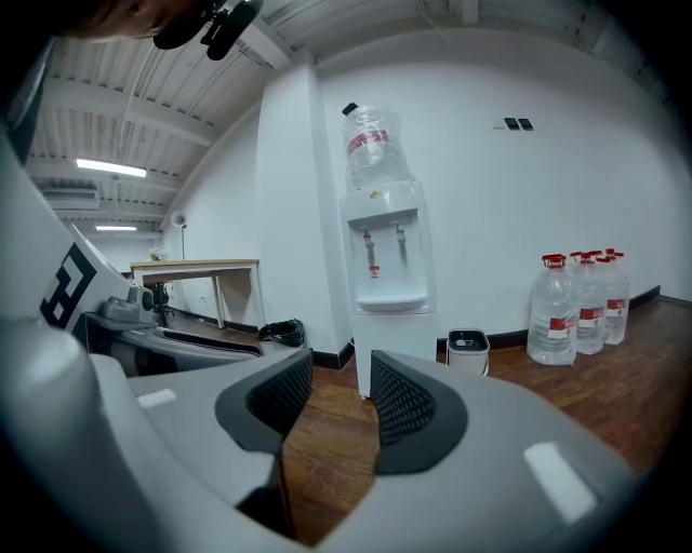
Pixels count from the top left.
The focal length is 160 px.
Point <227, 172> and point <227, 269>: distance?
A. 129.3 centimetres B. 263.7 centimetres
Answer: A
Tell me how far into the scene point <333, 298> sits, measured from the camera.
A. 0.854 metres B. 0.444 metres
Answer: A
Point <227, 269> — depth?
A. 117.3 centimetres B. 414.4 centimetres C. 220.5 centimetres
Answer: A
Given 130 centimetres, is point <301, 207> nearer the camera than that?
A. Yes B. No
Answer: A
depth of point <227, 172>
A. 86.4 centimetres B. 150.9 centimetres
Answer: B
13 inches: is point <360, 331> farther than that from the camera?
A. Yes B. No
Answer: A
